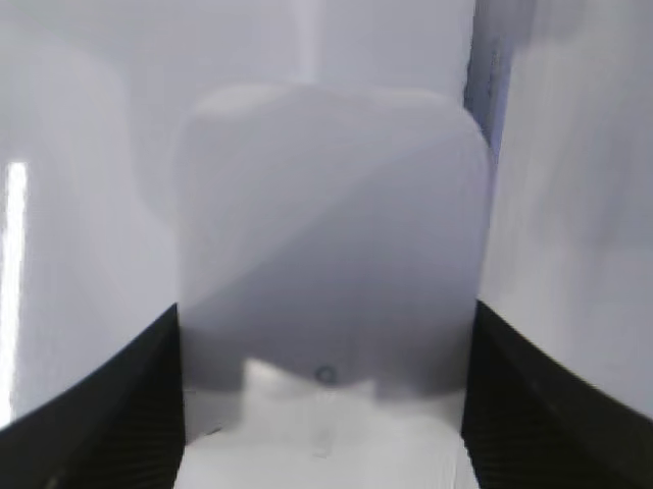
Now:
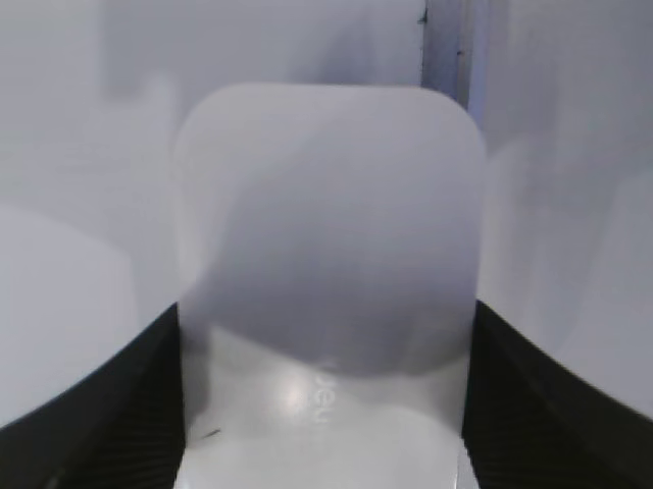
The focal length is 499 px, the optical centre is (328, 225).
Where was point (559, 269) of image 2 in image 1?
[584, 89]
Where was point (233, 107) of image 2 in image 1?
out of view
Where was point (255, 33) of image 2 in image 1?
out of view
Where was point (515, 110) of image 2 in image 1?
out of view
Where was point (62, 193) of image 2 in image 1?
out of view
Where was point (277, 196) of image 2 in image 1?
out of view
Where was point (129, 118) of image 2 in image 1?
out of view
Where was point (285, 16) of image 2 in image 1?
out of view
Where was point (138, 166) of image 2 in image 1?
out of view
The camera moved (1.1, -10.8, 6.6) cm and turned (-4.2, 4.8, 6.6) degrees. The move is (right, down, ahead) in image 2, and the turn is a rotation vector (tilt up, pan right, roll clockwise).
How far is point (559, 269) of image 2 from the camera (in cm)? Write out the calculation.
Same point in image 1: (584, 89)
Lens distortion: small
Without the rotation = (584, 89) rotated by (4.2, -4.8, -6.6) degrees = (520, 29)
Disparity in y = 29 - 269 = -240 px
Pixels from centre = 29 - 225 = -196 px
Depth = (focal length * move down - pixels from centre * move ahead) / disparity = (499 * (-10.8) - (-196) * 6.6) / (-240) = (-5389.2 - (-1293.6)) / (-240) = -4095.6 / (-240) = 17.1 cm
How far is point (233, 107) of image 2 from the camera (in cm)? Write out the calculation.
Same point in image 1: out of view, so can't triangulate
Depth by eye ≈ 9.8 cm
